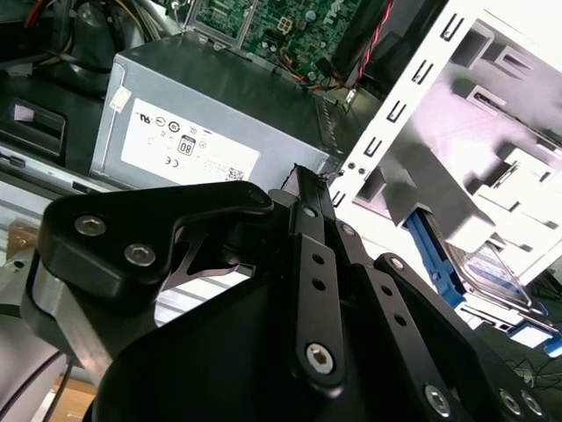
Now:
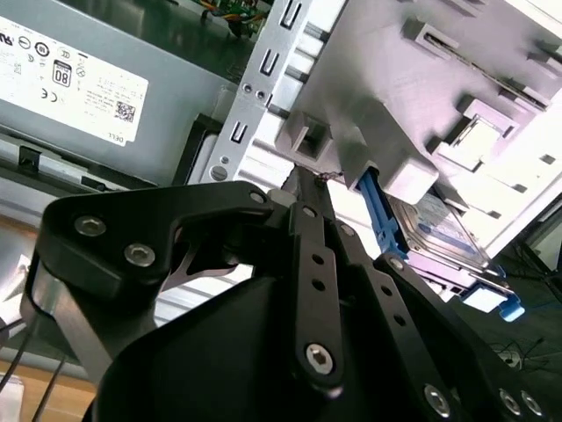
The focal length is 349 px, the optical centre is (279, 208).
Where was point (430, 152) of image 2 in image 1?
[472, 193]
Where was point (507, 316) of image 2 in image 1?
[551, 352]
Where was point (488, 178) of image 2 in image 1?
[523, 215]
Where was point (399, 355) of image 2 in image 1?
on the gripper
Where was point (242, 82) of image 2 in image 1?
[348, 159]
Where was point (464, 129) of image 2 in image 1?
[504, 174]
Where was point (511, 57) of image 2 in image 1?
[550, 111]
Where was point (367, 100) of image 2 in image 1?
[416, 146]
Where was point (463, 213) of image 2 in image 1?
[501, 249]
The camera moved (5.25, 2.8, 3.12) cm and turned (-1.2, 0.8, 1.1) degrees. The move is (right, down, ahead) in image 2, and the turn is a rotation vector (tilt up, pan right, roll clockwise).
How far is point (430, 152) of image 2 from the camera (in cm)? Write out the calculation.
Same point in image 1: (472, 193)
Lens distortion: small
Corrected for the turn = (472, 193) rotated by (1.2, -0.8, -1.1) degrees = (466, 182)
Parallax in x = 466 − 430 = 36 px
Pixels from centre = 466 − 279 = 187 px
Depth = (focal length × move right − pixels from centre × move ahead) ÷ parallax = (349 × 5.25 − 187 × 3.12) ÷ 36 = (1832.25 − 583.44) ÷ 36 = 1248.81 ÷ 36 = 34.7 cm
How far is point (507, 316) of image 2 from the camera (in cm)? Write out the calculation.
Same point in image 1: (551, 352)
Lens distortion: small
Corrected for the turn = (551, 352) rotated by (1.2, -0.8, -1.1) degrees = (544, 337)
Parallax in x = 544 − 507 = 37 px
Pixels from centre = 544 − 279 = 265 px
Depth = (focal length × move right − pixels from centre × move ahead) ÷ parallax = (349 × 5.25 − 265 × 3.12) ÷ 37 = (1832.25 − 826.8) ÷ 37 = 1005.45 ÷ 37 = 27.2 cm
